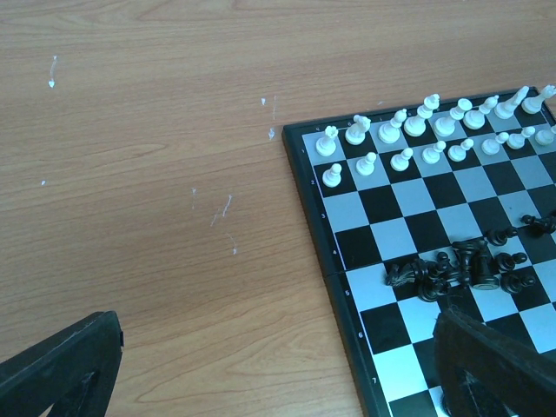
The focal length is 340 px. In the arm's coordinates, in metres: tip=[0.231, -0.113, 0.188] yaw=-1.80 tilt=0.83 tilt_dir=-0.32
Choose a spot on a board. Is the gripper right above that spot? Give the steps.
Board: pixel (326, 261)
Where the gripper would land: (254, 343)
Gap right in the picture ≈ 0.055 m
Gap up in the picture ≈ 0.061 m
Picture right, in the arm's axes = (cos(yaw), sin(yaw)) = (cos(-1.80), sin(-1.80)) = (-0.227, -0.974)
Picture up, in the arm's axes = (-sin(yaw), cos(yaw)) = (0.974, -0.227)
Move = gap right · picture right + gap up · picture up = 0.055 · (-0.227, -0.974) + 0.061 · (0.974, -0.227) = (0.047, -0.067) m
New position = tip + move = (0.231, -0.113) + (0.047, -0.067) = (0.278, -0.180) m
Distance to move = √(0.047² + (-0.067)²) = 0.082 m
Lined up (within 0.02 m)? 0.082 ≥ 0.02, so no
